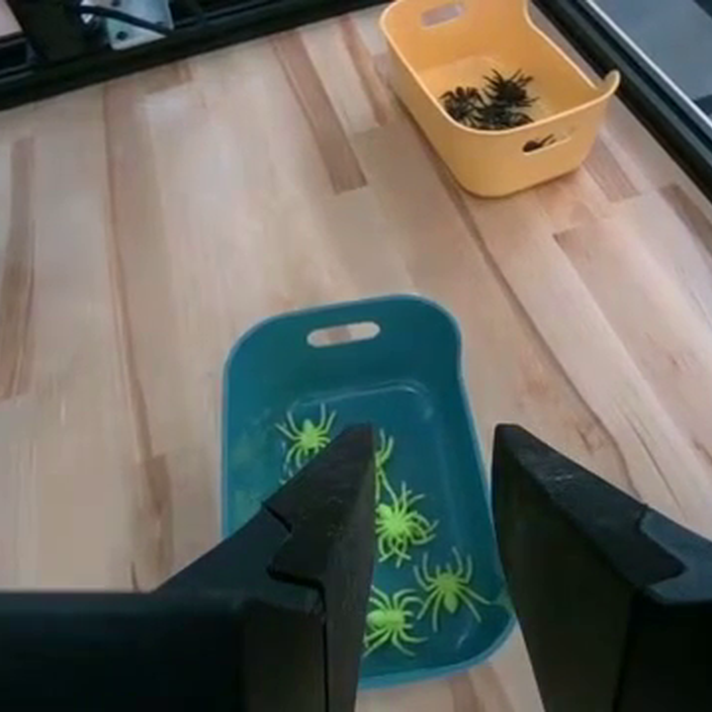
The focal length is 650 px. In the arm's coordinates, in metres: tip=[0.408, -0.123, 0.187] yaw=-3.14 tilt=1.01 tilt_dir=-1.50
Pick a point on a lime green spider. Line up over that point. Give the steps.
Lime green spider: pixel (444, 584)
Where the gripper would land: (464, 651)
Offset right in the image ~ -0.007 m
Offset up in the image ~ 0.033 m
Image right, in the arm's axes = (cos(yaw), sin(yaw)) = (cos(-3.14), sin(-3.14)) = (-1.000, -0.002)
Image up, in the arm's axes = (-sin(yaw), cos(yaw)) = (0.002, -1.000)
Move = offset right * image right + offset up * image up = -0.007 * (-1.000, -0.002) + 0.033 * (0.002, -1.000) = (0.007, -0.033) m
New position = tip + move = (0.408, -0.123) + (0.007, -0.033) = (0.415, -0.156) m
Distance to move = sqrt(0.007**2 + (-0.033)**2) = 0.034 m
Lined up to begin with (within 0.02 m)? 0.034 >= 0.02, so no
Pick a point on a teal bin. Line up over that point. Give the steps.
Teal bin: pixel (382, 378)
Where the gripper would land: (464, 651)
Offset right in the image ~ -0.032 m
Offset up in the image ~ 0.132 m
Image right, in the arm's axes = (cos(yaw), sin(yaw)) = (cos(-3.14), sin(-3.14)) = (-1.000, -0.002)
Image up, in the arm's axes = (-sin(yaw), cos(yaw)) = (0.002, -1.000)
Move = offset right * image right + offset up * image up = -0.032 * (-1.000, -0.002) + 0.132 * (0.002, -1.000) = (0.032, -0.132) m
New position = tip + move = (0.408, -0.123) + (0.032, -0.132) = (0.440, -0.255) m
Distance to move = sqrt(0.032**2 + (-0.132)**2) = 0.136 m
Lined up to begin with (within 0.02 m)? 0.136 >= 0.02, so no
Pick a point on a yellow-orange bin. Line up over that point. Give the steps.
Yellow-orange bin: pixel (453, 38)
Where the gripper would land: (464, 651)
Offset right in the image ~ 0.021 m
Offset up in the image ~ 0.395 m
Image right, in the arm's axes = (cos(yaw), sin(yaw)) = (cos(-3.14), sin(-3.14)) = (-1.000, -0.002)
Image up, in the arm's axes = (-sin(yaw), cos(yaw)) = (0.002, -1.000)
Move = offset right * image right + offset up * image up = 0.021 * (-1.000, -0.002) + 0.395 * (0.002, -1.000) = (-0.020, -0.395) m
New position = tip + move = (0.408, -0.123) + (-0.020, -0.395) = (0.388, -0.518) m
Distance to move = sqrt((-0.020)**2 + (-0.395)**2) = 0.396 m
Lined up to begin with (within 0.02 m)? 0.396 >= 0.02, so no
